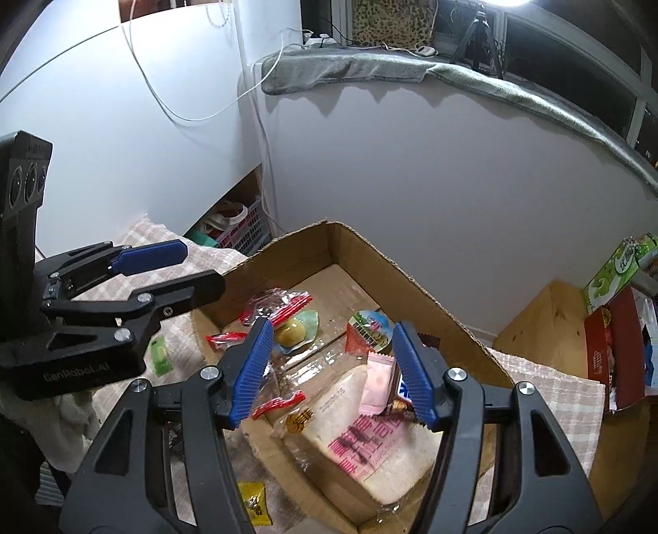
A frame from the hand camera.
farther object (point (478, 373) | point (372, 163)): point (372, 163)
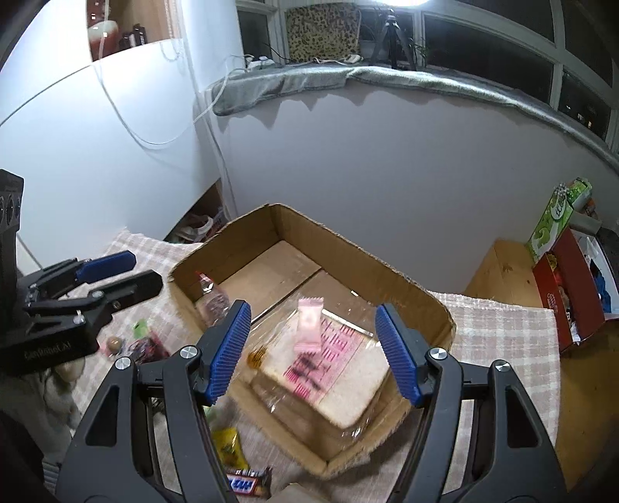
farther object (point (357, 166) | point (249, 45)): point (249, 45)
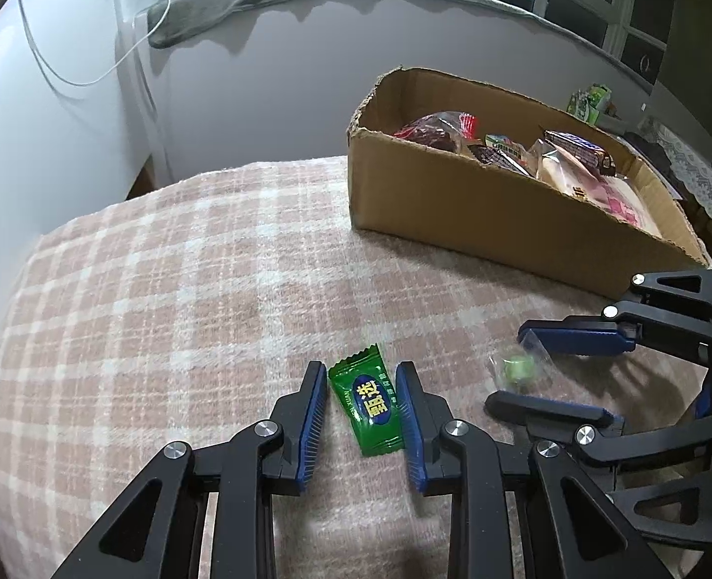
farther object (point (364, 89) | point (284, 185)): point (364, 89)
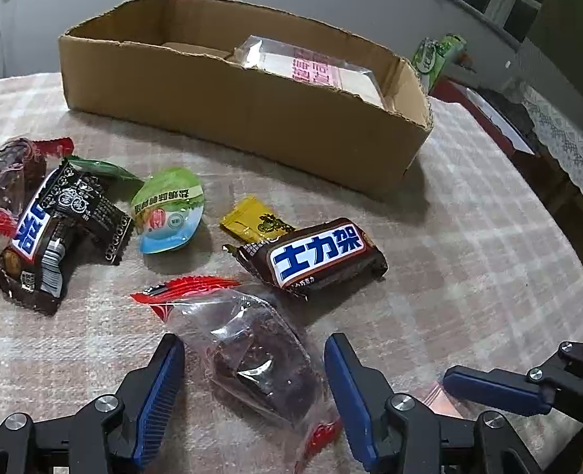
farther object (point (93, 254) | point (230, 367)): point (93, 254)
